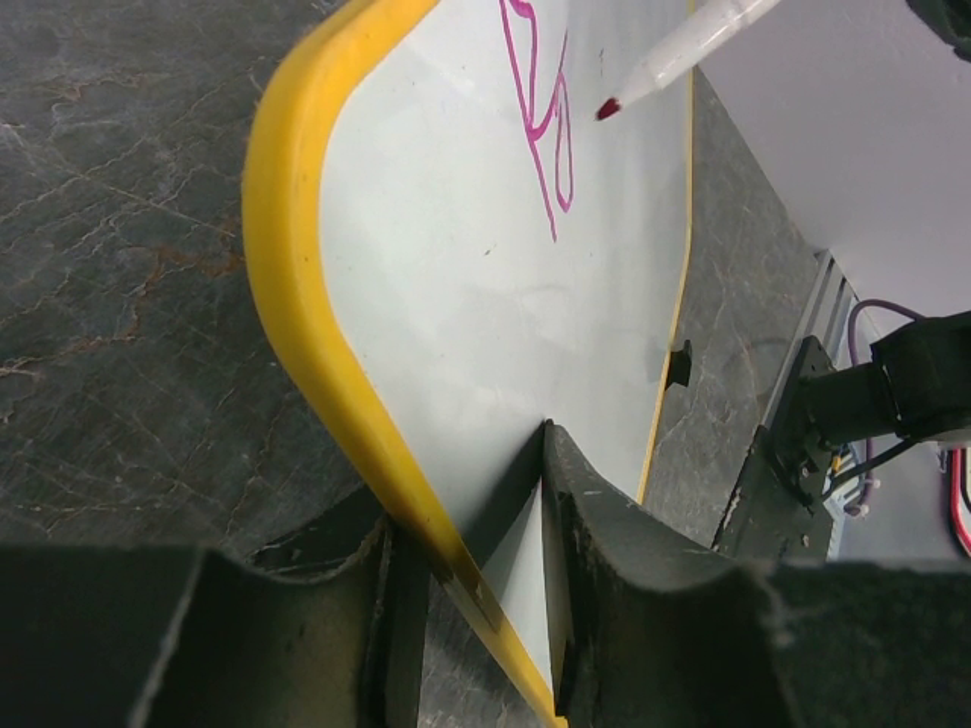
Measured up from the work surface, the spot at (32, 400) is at 0.0 cm.
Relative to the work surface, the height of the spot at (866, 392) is 6.5 cm.
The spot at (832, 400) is 3.7 cm above the work surface.
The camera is 22.6 cm above the work surface.
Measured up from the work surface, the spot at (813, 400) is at 2.1 cm.
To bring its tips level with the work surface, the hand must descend 11.2 cm.
